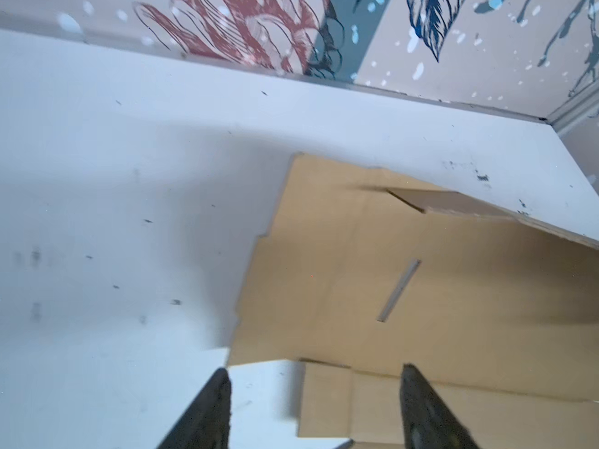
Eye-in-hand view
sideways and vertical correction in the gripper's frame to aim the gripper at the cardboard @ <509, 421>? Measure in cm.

Right 18.4 cm, down 21.2 cm

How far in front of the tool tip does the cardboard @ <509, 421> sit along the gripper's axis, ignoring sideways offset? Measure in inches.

About 4.2 in

